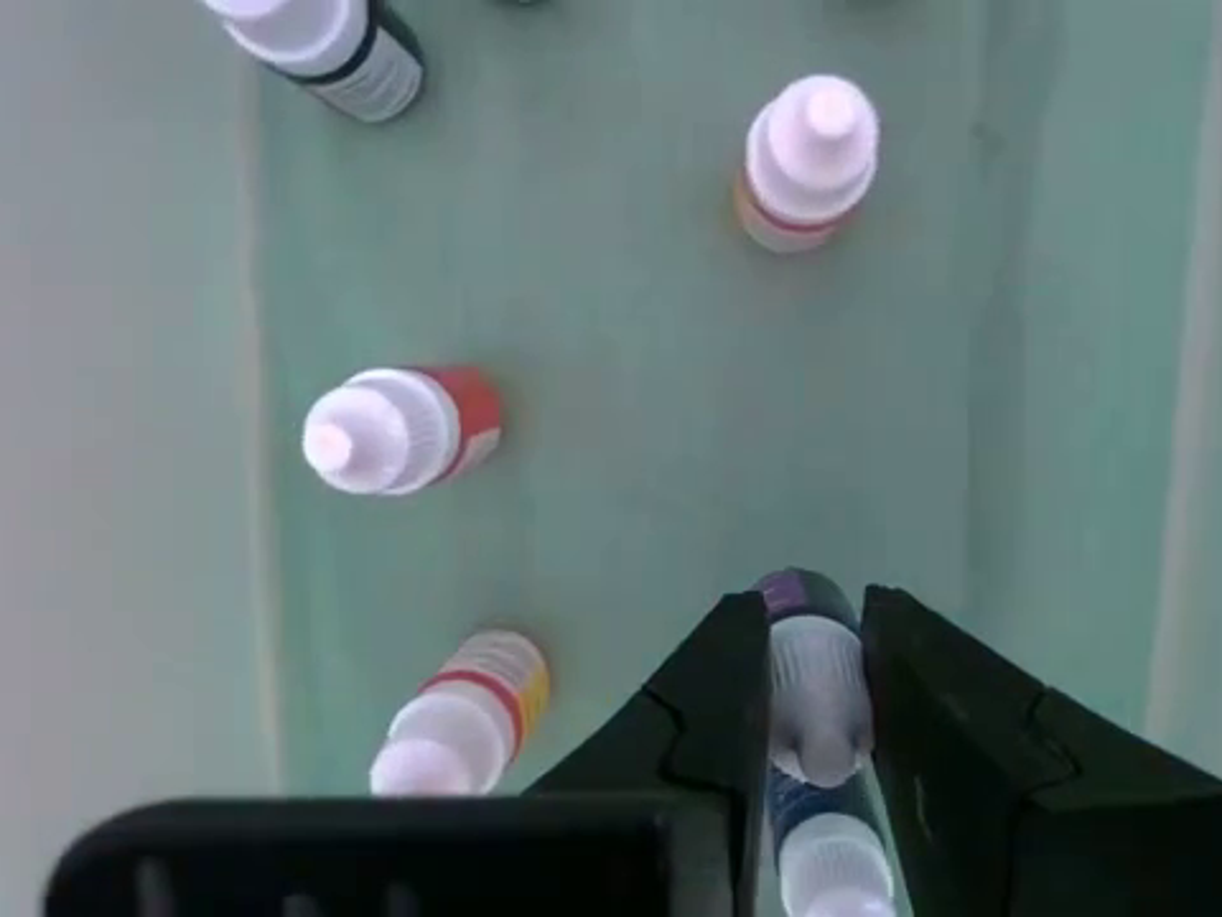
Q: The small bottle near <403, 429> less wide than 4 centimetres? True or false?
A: true
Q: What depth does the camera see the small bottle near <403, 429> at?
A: about 11.1 centimetres
